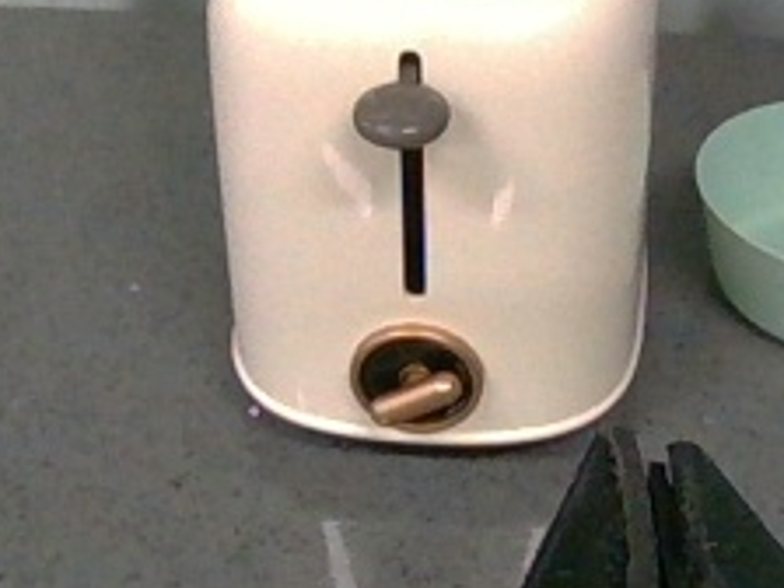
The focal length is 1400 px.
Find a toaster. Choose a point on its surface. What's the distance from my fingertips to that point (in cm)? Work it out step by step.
Where the fingertips would meet: pixel (632, 489), depth ~ 10.2 cm
Toaster: pixel (428, 89), depth ~ 35.3 cm
Forward = object depth - fingertip depth = 35.3 - 10.2 = 25.1 cm
Right of the fingertips ~ -2.9 cm
Down from the fingertips ~ -4.8 cm
Straight-line distance = sqrt(forward**2 + right**2 + down**2) = sqrt(25.1**2 + (-2.9)**2 + (-4.8)**2) = 25.7 cm
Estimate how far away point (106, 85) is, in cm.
66.1
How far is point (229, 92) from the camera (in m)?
0.384
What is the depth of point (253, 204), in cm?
39.6
